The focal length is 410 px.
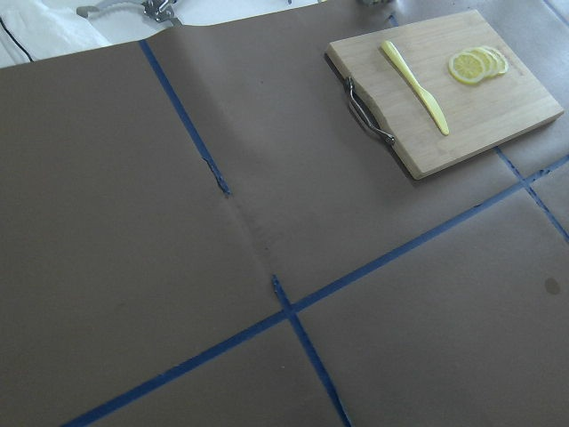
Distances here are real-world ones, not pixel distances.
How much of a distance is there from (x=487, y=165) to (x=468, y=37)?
243mm

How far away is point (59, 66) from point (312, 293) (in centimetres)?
40.1

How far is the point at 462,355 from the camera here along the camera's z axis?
45.4 cm

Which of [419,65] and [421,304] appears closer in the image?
[421,304]

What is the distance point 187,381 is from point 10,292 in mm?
180

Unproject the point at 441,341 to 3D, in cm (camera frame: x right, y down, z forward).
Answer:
(17.2, 13.8, 45.5)

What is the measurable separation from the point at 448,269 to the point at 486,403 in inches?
5.86

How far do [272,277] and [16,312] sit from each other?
239mm

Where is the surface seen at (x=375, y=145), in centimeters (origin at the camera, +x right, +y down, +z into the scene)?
(12.2, -9.5, 55.5)

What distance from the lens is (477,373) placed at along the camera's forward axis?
44.9 cm

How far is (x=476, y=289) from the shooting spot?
0.494 m

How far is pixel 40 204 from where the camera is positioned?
1.361 ft

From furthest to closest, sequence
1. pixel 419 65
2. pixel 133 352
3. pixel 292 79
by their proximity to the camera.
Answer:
pixel 419 65 → pixel 292 79 → pixel 133 352

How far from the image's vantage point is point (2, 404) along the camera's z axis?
336mm

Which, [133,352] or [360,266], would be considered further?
[360,266]

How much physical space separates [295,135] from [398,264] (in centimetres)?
20.5

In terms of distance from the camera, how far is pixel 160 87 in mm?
513

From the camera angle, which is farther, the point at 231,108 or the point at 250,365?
the point at 231,108

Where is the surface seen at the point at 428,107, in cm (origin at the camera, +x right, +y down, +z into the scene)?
(20.3, -15.4, 58.7)

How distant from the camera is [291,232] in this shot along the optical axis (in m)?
0.468

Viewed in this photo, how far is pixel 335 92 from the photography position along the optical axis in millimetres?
579

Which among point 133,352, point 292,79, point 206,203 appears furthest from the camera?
point 292,79

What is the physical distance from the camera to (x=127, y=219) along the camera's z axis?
429mm
